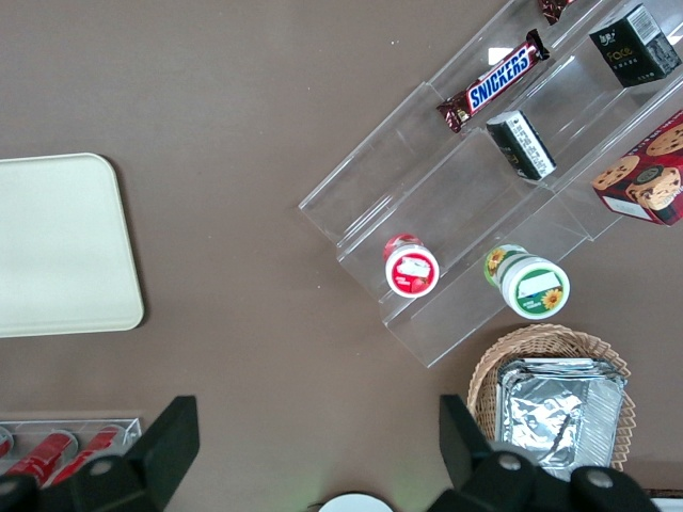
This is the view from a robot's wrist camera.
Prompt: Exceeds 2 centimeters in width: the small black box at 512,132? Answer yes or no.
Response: yes

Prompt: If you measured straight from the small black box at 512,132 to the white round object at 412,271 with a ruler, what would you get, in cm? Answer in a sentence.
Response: It's about 17.5 centimeters.

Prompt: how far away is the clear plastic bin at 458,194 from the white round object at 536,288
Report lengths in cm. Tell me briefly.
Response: Approximately 25.0 centimeters.

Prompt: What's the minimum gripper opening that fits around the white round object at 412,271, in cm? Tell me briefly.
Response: Probably around 4.9 centimeters.

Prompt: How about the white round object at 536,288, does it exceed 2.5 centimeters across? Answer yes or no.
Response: yes

